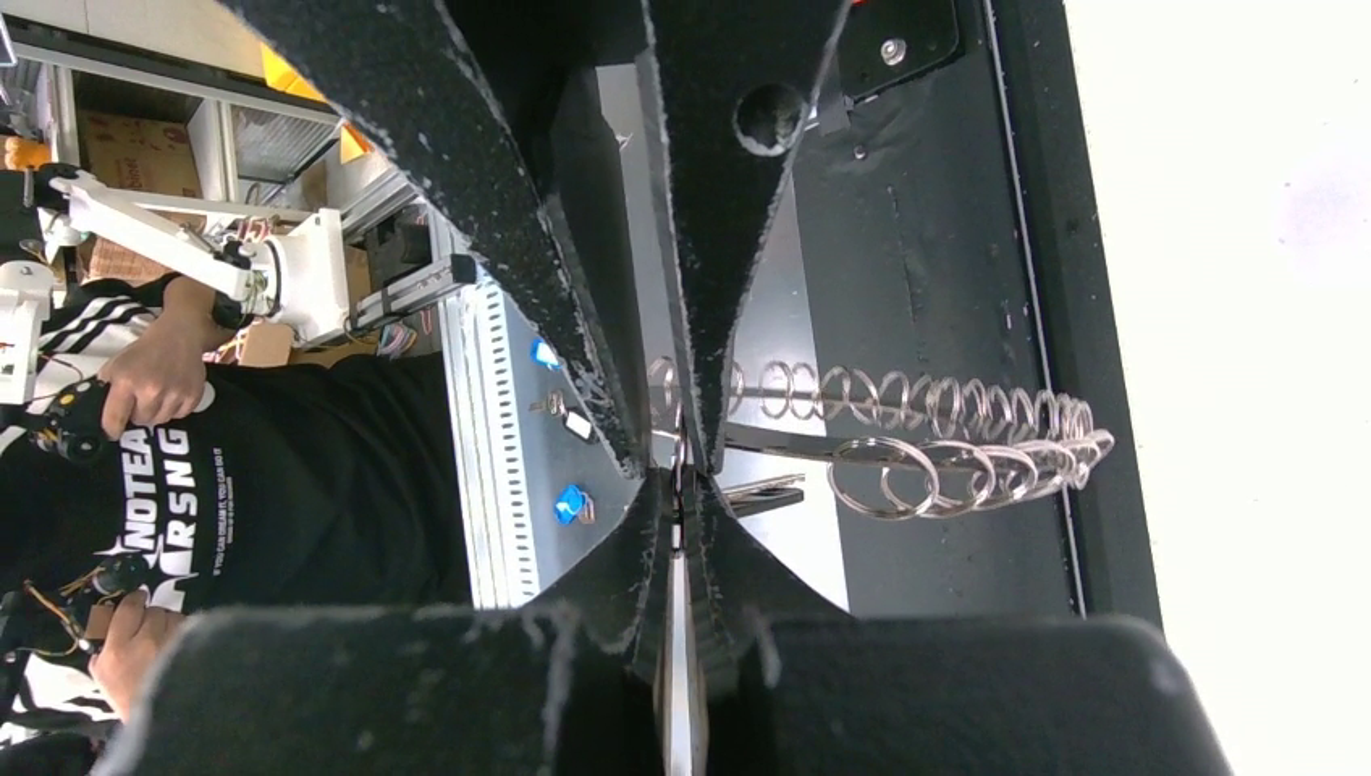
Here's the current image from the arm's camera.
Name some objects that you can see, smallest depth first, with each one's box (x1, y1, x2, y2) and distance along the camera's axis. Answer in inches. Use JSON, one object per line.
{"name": "blue plastic clip", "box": [556, 485, 590, 525], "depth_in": 23.9}
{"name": "cardboard box", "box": [79, 112, 200, 199], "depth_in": 84.5}

